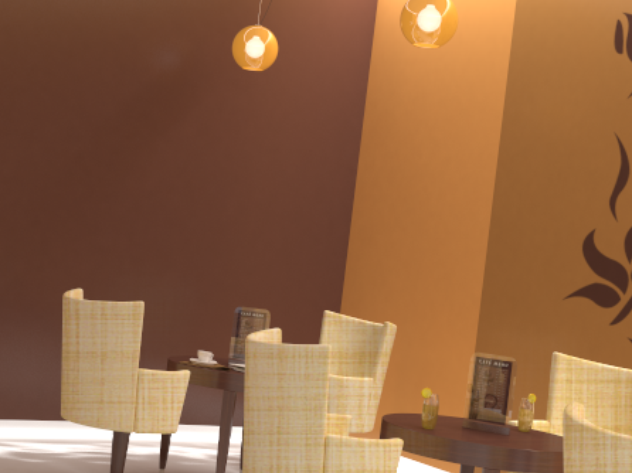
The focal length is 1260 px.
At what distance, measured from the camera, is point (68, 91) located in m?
7.88

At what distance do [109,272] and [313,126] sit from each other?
190 cm

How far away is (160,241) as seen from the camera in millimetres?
8373

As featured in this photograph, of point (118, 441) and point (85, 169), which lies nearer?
point (118, 441)

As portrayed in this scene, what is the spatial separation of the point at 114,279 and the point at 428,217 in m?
2.14

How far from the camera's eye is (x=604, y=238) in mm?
7176

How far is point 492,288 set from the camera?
7900 mm

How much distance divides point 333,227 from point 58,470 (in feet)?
10.2

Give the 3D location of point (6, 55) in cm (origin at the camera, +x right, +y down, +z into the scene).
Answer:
(-189, -111, 756)

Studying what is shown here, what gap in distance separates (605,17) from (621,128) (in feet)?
2.23

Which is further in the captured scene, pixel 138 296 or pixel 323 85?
pixel 323 85

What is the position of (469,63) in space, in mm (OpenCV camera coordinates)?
(999, -1137, 8325)

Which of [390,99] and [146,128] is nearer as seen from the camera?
[146,128]

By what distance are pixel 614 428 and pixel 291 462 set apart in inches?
83.9

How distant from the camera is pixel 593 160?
7313 millimetres

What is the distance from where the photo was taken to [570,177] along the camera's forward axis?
745cm

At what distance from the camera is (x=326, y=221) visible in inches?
360

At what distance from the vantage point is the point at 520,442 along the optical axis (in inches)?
210

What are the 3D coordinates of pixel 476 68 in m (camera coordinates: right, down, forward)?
(1.04, -1.09, 8.26)

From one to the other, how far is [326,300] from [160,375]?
297 cm

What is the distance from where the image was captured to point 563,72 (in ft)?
24.9

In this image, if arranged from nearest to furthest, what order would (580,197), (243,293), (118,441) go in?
(118,441) → (580,197) → (243,293)

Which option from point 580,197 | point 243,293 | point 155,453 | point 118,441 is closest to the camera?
point 118,441
